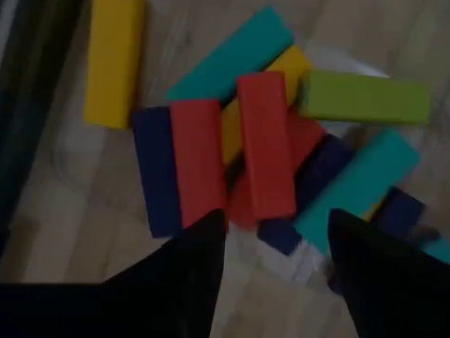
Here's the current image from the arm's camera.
[request] In standard pixel coordinates, does the yellow block located at [118, 14] have a larger x-coordinate than the long red block located at [193, 113]?
[reply] No
[request] If the wrist camera were aimed at the yellow block located at [118, 14], which way should it pan to aim at the long red block located at [193, 113], left or right?
[reply] Right
[request] If the robot shifts sideways to the camera's right, does it go away from or toward the blue block located at [152, 128]?
[reply] Away from
[request] Would an arrow drawn from the gripper pointing toward the blue block located at [152, 128] aim to the right or left?
[reply] Left
